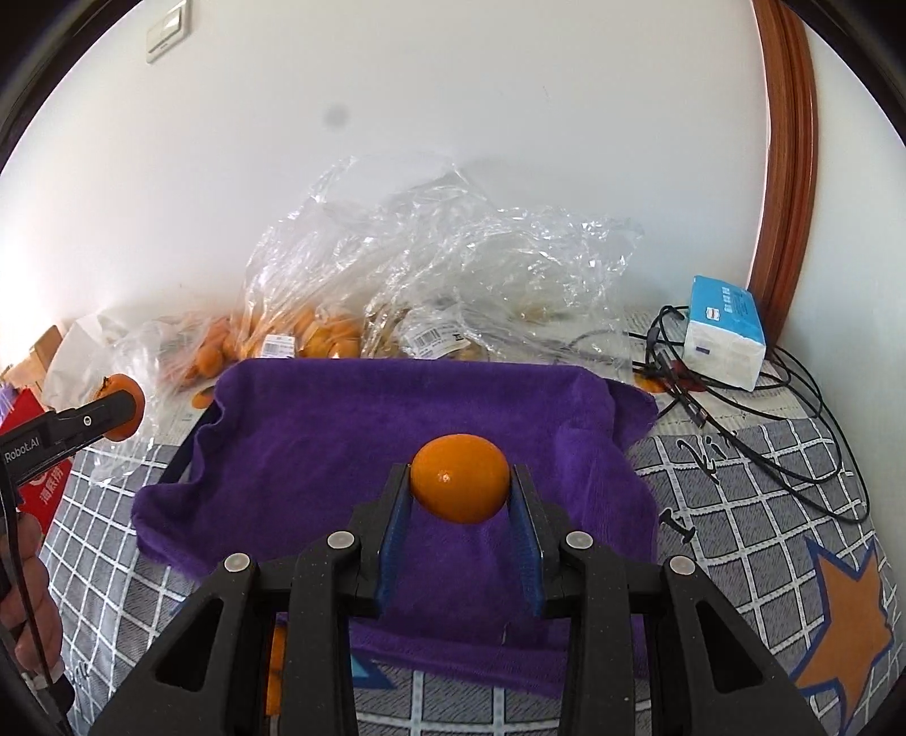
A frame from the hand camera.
Prompt: After a vertical flip of this frame, where would the blue-and-white tissue pack appear: left or right?
A. left B. right
Response: B.

Prompt: After a 180-degree roll of the camera about its lens axis, is the small smooth orange fruit at x=460, y=477 pictured to the left or right of the blue-and-white tissue pack?
A. left B. right
Response: B.

Prompt: Would a student be correct in claiming the camera is closer to the small smooth orange fruit at x=460, y=477 than to the blue-and-white tissue pack?
A. no B. yes
Response: B.

Prompt: Under the convention that brightness falls off with distance from the lens in a depth image, which object shows up more brightly, the blue-and-white tissue pack or the small smooth orange fruit at x=460, y=477?
A. the small smooth orange fruit B. the blue-and-white tissue pack
Response: A.

